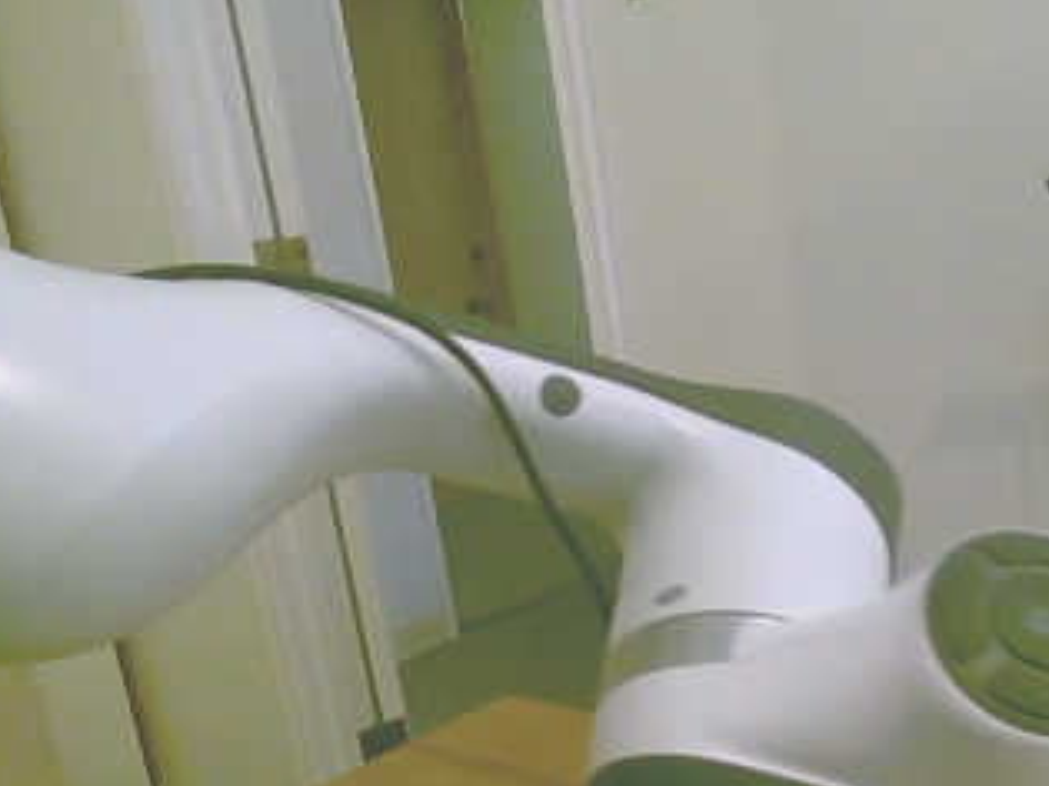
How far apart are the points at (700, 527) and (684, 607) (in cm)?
3.2
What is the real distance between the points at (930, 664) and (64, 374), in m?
0.237
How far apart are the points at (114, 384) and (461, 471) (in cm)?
13.5
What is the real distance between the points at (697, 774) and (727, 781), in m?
0.009
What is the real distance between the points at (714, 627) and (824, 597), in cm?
3.8
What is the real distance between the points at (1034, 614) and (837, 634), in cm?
5.6
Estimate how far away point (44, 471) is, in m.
0.320
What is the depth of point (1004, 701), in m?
0.351
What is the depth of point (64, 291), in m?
0.343
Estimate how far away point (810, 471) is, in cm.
44.2
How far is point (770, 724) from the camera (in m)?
0.380
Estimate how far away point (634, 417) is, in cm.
44.3
